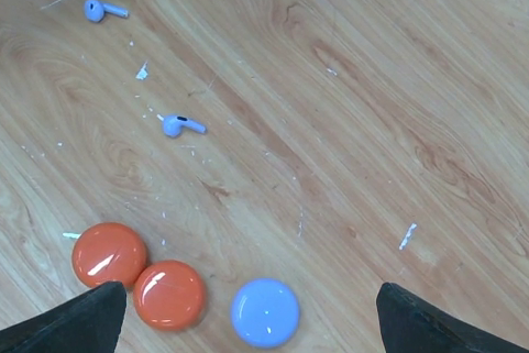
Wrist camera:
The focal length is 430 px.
Query: Given the gripper's current pointing direction, how far ahead of the fingertips is the orange disc at pixel [169, 289], in inches? Leave out the unit.
Result: 3.2
Query: If we only count the gripper's forward direction, how far is the tiny lavender earbud at pixel [173, 122] from the fingertips, in inches? Leave out the unit.
Result: 7.8
Query: how far left-right is the tiny lavender earbud at pixel [173, 122] relative to the hand
(in inches)
Result: 2.6 left
